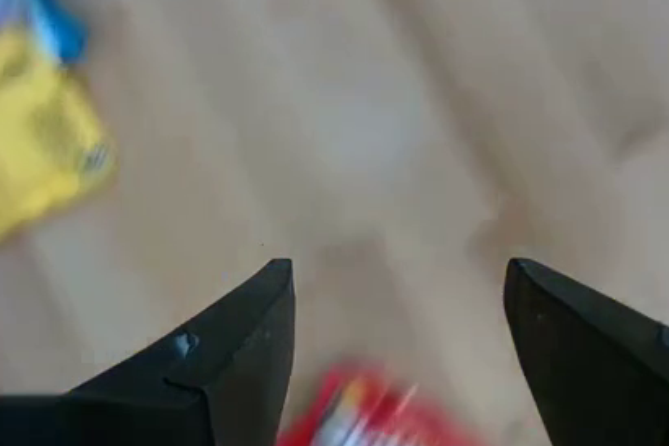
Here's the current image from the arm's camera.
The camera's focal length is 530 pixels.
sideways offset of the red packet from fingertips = Left 0.6 cm.
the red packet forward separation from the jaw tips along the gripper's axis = 6.3 cm.
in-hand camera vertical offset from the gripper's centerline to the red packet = Down 10.6 cm.
